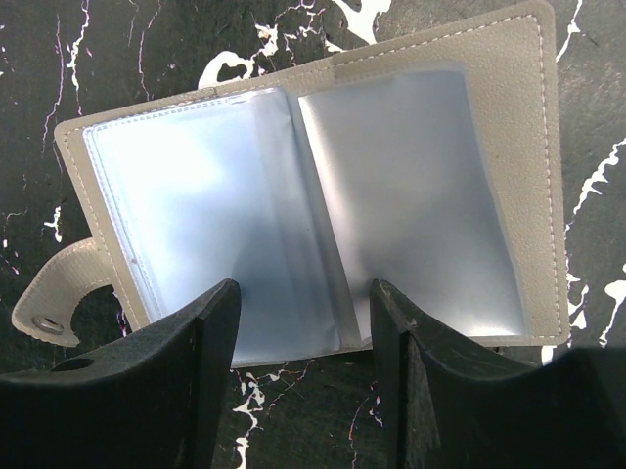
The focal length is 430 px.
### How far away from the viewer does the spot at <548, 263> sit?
136 millimetres

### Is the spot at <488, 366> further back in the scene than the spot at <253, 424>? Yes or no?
No

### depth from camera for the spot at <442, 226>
137 millimetres

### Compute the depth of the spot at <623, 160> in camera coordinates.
123 millimetres

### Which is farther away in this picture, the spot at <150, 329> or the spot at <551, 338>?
The spot at <551, 338>

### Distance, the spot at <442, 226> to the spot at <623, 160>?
56 millimetres

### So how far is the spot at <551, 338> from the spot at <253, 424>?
127 millimetres

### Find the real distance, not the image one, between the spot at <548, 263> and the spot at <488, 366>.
83 millimetres

